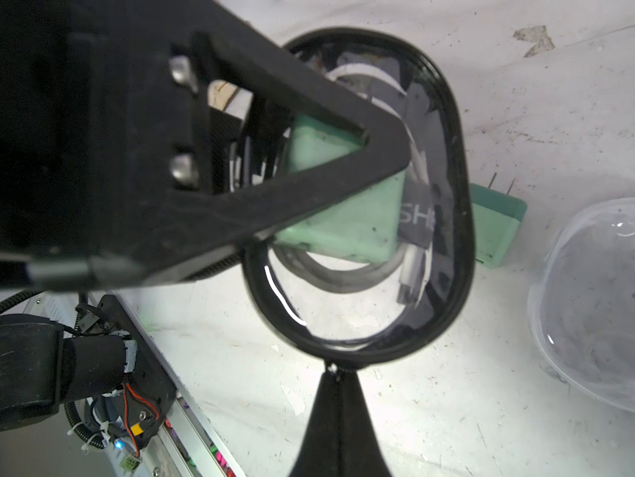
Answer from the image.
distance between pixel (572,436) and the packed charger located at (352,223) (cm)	19.7
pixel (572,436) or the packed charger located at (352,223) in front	packed charger located at (352,223)
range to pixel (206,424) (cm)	28.9
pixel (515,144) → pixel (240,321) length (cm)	29.7
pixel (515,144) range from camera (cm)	19.9
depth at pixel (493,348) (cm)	18.1
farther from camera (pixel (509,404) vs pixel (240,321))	pixel (240,321)
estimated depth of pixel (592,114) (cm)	17.9
